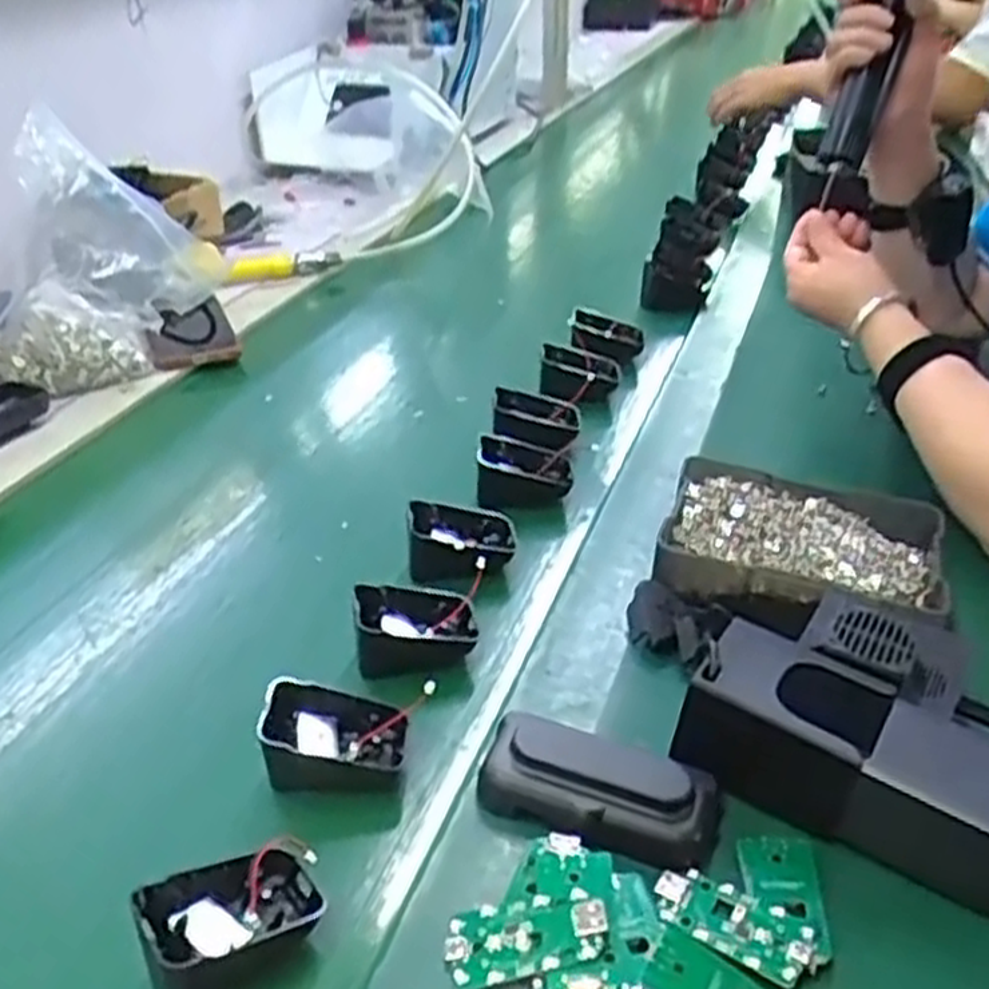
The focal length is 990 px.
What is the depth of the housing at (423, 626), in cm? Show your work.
Edge pixels: (355, 631), (478, 631)
True span ≈ 6.9 cm
Apparent span = 478 - 355 = 123 px
Depth = focal length * true span / apparent span = 990 * 6.9 / 123 = 55.5 cm
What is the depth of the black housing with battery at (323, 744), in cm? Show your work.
Edge pixels: (256, 732), (408, 732)
True span ≈ 7.3 cm
Apparent span = 408 - 256 = 152 px
Depth = focal length * true span / apparent span = 990 * 7.3 / 152 = 47.5 cm
